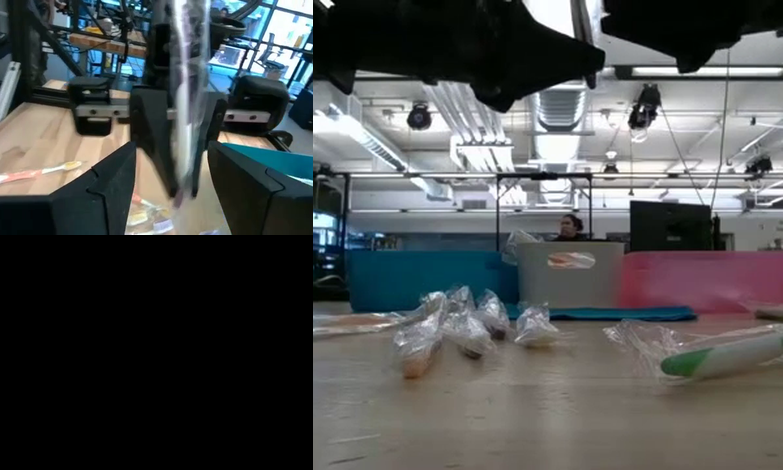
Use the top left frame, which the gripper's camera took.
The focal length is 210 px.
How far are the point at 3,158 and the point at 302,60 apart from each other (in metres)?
4.308

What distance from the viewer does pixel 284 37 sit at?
380.3cm

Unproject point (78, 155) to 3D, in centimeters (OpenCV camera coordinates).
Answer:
(-15.8, 7.7, 42.9)

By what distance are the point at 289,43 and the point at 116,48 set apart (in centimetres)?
358.2

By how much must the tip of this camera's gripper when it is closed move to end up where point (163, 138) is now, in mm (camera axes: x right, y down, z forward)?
(-6, -3, 38)

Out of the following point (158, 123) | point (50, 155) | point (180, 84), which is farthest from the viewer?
point (50, 155)

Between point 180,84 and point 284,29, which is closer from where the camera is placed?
point 180,84

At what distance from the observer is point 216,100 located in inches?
6.42

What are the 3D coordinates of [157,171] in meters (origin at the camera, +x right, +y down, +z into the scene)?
(0.001, 0.037, 0.149)

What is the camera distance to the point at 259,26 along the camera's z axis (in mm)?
3856

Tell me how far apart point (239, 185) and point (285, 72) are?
14.271 feet

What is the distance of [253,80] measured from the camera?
0.176 m

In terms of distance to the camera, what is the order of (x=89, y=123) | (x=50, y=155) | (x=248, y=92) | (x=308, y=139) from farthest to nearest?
(x=308, y=139) → (x=50, y=155) → (x=89, y=123) → (x=248, y=92)

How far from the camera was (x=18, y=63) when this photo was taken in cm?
51.7

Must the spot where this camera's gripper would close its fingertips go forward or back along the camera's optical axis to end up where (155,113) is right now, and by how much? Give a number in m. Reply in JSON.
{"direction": "forward", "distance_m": 0.049}

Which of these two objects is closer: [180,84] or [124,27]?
[180,84]

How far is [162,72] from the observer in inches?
7.50

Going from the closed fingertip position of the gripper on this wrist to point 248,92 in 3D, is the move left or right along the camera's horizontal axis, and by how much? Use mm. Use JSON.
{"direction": "right", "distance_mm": 67}

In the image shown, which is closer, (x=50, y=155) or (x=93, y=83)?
(x=93, y=83)

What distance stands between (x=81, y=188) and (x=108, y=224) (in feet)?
0.047

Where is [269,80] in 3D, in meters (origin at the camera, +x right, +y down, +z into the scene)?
(0.097, -0.032, 0.181)

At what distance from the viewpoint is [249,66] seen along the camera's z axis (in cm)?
393.1

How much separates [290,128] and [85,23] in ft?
9.287

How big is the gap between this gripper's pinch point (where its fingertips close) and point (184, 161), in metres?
0.013

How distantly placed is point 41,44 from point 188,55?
1.862 ft

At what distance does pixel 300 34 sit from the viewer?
11.981 ft

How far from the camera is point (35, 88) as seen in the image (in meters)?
0.594
